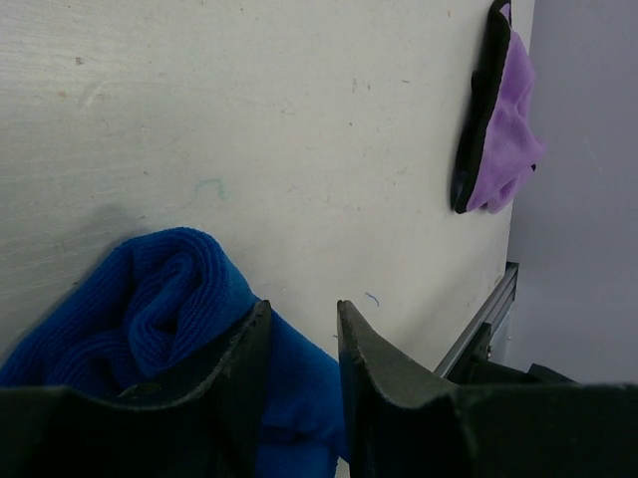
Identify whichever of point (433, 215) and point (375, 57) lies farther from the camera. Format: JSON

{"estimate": "point (433, 215)"}

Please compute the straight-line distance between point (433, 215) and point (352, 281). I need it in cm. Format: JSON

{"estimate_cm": 12.8}

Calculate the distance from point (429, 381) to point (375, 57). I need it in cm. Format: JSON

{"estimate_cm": 19.6}

